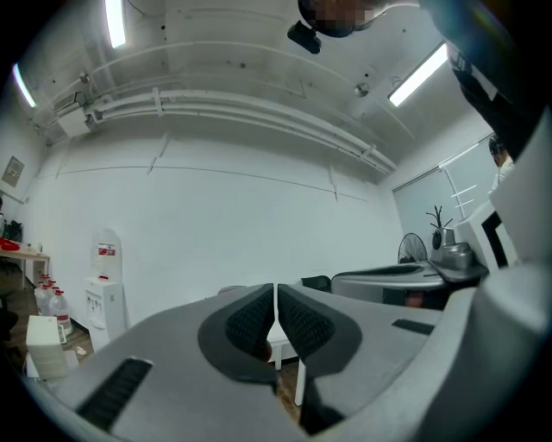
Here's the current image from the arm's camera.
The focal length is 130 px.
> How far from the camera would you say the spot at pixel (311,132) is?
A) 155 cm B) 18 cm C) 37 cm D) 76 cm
A
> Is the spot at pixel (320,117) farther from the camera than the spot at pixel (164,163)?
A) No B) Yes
B
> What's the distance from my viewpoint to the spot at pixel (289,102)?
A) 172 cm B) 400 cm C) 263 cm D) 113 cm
A
